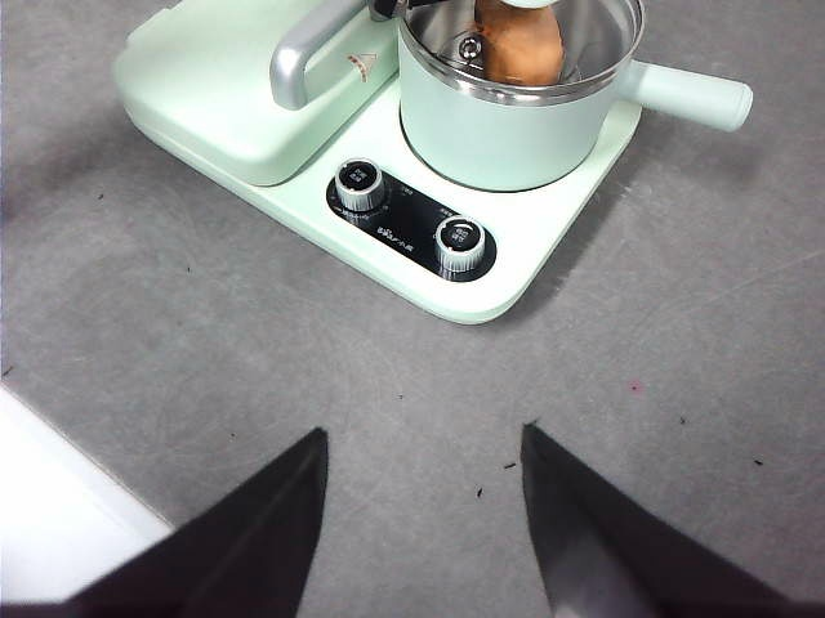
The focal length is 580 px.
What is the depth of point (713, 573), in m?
0.070
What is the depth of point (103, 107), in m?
0.536
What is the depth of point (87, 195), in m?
0.492
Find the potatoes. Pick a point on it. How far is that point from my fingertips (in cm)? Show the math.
Where the fingertips would meet: pixel (427, 446), depth: about 12.3 cm
Potatoes: pixel (520, 43), depth: about 36.8 cm
Forward = object depth - fingertip depth = 36.8 - 12.3 = 24.5 cm
Right of the fingertips: about 6.0 cm
Down from the fingertips: about -19.6 cm
Distance = sqrt(forward^2 + right^2 + down^2) = sqrt(24.5^2 + 6.0^2 + (-19.6)^2) = 31.9 cm
